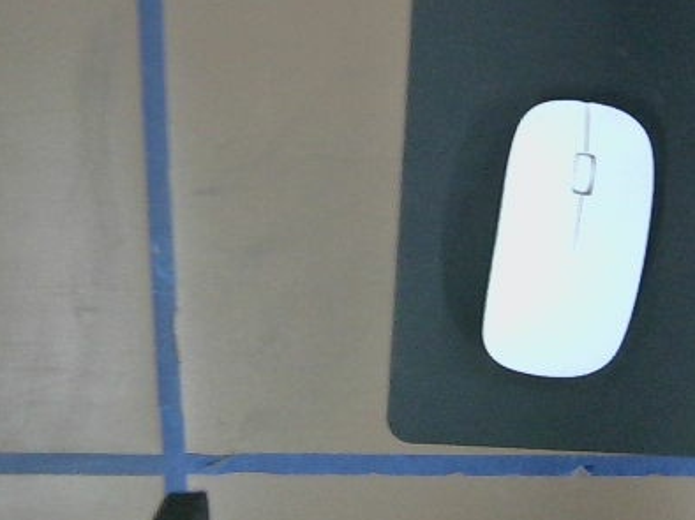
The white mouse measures 6 cm across.
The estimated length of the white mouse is 11 cm.
